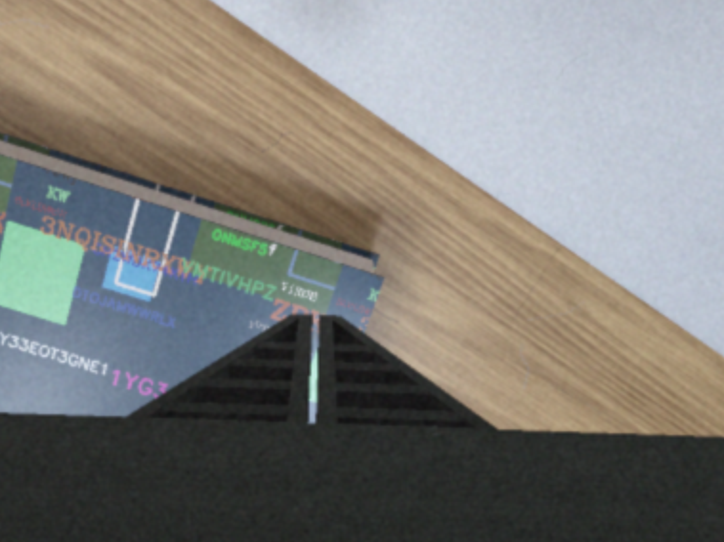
Taking depth into account, the book @ 46,271 and the spot at pixel 623,81 are 16 centimetres apart.
The distance from the camera to the spot at pixel 8,329 is 19 centimetres.
Seen from the camera, the book @ 46,271 lies at a depth of 18 centimetres.
The spot at pixel 115,166 is at a depth of 20 centimetres.
From where the picture was taken, the spot at pixel 421,25 is about 19 centimetres away.
Between the spot at pixel 493,355 and the spot at pixel 41,35, the nearer to the camera turns out to be the spot at pixel 41,35.
Seen from the camera, the spot at pixel 149,266 lies at a depth of 18 centimetres.
The camera sees the spot at pixel 623,81 at a depth of 20 centimetres.
